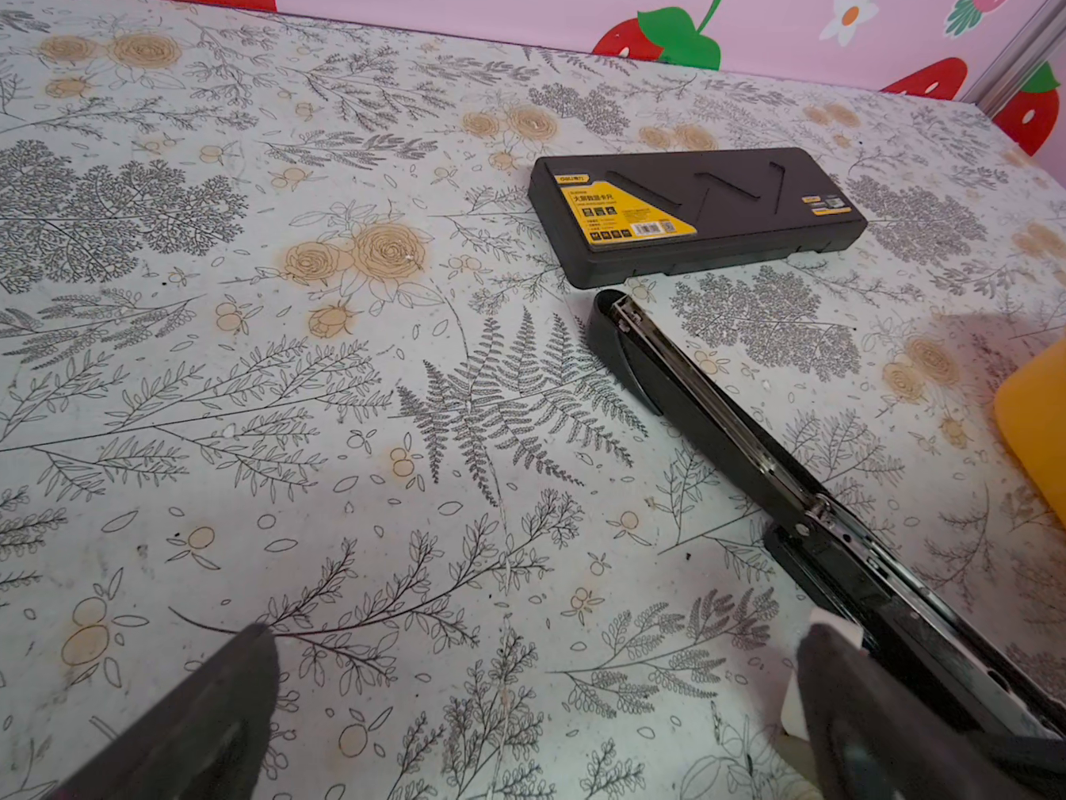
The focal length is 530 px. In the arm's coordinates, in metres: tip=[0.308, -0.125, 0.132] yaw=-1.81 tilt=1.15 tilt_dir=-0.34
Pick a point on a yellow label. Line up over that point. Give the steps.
Yellow label: pixel (613, 216)
Going straight down, the gripper lands at: (460, 729)
Offset right in the picture ≈ 0.071 m
Offset up in the picture ≈ 0.244 m
Picture right, in the arm's axes = (cos(yaw), sin(yaw)) = (cos(-1.81), sin(-1.81)) = (-0.237, -0.972)
Picture up, in the arm's axes = (-sin(yaw), cos(yaw)) = (0.972, -0.237)
Move = offset right × picture right + offset up × picture up = 0.071 × (-0.237, -0.972) + 0.244 × (0.972, -0.237) = (0.220, -0.127) m
Target = tip + move = (0.308, -0.125) + (0.220, -0.127) = (0.528, -0.252) m
Distance to move = √(0.220² + (-0.127)²) = 0.254 m
Lined up already (within 0.02 m)? 0.254 ≥ 0.02, so no
